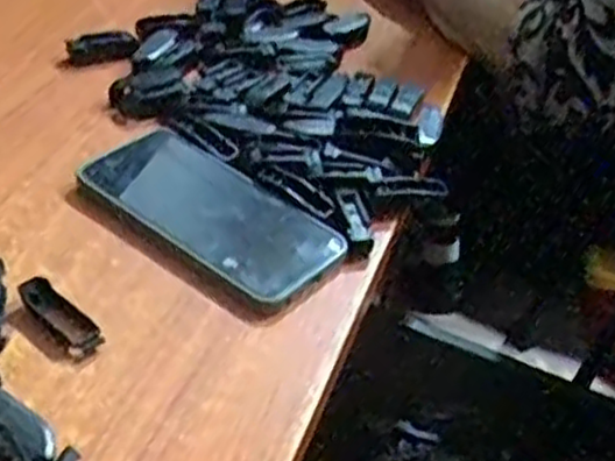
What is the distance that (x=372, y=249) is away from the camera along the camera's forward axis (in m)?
0.525

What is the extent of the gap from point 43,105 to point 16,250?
15.7cm

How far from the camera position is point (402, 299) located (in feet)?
4.578

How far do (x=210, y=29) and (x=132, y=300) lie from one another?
29.4 centimetres

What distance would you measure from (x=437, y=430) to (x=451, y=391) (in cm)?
4.2

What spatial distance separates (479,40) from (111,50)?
0.995ft

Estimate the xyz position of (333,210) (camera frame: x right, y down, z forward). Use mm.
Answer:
(16, -13, 538)

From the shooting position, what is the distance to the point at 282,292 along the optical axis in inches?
19.25

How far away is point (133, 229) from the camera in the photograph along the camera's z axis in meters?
0.519

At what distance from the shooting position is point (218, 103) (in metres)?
0.611

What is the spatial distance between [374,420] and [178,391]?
18.46 inches

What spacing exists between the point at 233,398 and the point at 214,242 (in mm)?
105

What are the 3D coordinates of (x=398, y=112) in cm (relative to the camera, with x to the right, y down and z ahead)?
(6.6, -8.6, 63.1)

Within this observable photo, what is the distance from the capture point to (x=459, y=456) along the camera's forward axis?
848 millimetres

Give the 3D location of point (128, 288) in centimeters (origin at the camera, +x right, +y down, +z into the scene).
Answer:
(-9.9, 3.2, 48.8)

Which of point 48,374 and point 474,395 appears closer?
point 48,374

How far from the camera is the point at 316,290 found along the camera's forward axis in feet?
1.633

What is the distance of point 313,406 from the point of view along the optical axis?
1.432 feet

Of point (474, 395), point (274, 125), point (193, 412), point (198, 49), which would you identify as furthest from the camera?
point (474, 395)

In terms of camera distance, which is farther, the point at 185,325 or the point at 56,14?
the point at 56,14

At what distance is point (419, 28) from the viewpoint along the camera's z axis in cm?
79.9

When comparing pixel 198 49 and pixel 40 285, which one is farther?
pixel 198 49

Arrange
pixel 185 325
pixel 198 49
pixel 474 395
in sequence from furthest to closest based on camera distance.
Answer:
pixel 474 395 → pixel 198 49 → pixel 185 325
